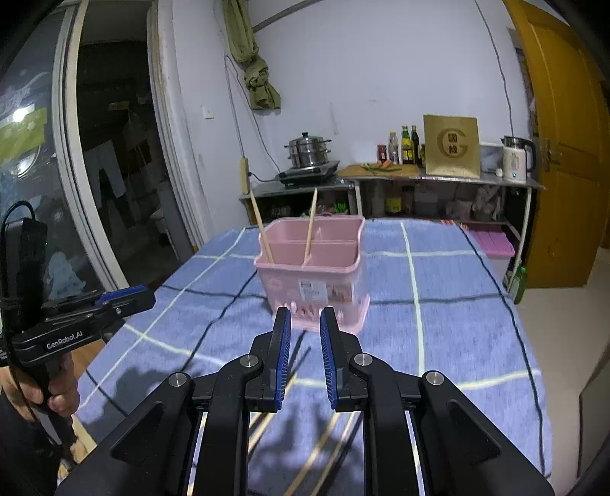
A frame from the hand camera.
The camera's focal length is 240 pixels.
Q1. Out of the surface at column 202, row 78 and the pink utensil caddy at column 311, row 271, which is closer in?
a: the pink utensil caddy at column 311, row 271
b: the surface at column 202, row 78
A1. a: the pink utensil caddy at column 311, row 271

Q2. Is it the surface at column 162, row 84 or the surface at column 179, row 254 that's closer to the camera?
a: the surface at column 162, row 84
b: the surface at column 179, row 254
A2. a: the surface at column 162, row 84

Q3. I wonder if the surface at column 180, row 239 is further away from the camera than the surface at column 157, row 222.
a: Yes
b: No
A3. b: No

